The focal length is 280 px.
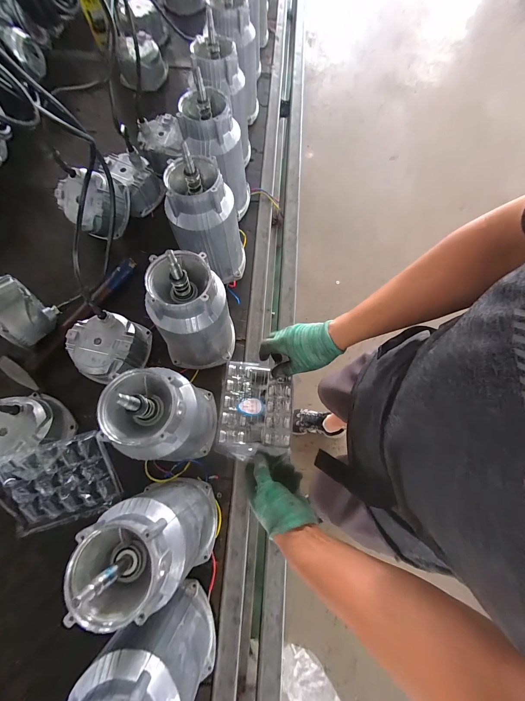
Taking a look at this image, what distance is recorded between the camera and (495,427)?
0.211 meters

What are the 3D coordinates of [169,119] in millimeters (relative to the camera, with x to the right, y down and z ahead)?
(-227, -568, 698)

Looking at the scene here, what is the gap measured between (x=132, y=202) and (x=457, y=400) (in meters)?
0.727

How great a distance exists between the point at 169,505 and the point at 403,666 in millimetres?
279

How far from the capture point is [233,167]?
58.3 centimetres

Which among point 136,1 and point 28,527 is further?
point 136,1

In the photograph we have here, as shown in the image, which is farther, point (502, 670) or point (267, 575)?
point (267, 575)

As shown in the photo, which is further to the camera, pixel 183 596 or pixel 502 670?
pixel 183 596

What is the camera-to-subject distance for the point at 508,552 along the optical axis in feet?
0.620

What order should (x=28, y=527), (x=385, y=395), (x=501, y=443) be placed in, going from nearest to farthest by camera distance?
(x=501, y=443)
(x=385, y=395)
(x=28, y=527)

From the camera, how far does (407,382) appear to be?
33.4 centimetres

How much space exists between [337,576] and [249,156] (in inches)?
35.13

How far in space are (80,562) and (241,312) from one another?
45.7cm

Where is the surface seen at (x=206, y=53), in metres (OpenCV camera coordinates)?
(-0.111, -0.587, 0.563)

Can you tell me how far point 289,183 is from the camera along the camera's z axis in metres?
0.735

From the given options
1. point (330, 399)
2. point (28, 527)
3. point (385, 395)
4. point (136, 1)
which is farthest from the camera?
point (136, 1)

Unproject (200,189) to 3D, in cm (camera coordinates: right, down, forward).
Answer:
(-10.2, -26.5, 46.9)

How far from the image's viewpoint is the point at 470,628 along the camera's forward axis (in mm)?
268

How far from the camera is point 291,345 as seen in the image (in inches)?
18.77

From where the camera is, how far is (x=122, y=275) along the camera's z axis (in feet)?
2.008

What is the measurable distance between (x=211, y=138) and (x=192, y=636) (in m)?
0.760

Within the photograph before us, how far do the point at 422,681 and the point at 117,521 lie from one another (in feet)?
1.052

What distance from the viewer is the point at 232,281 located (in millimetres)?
623
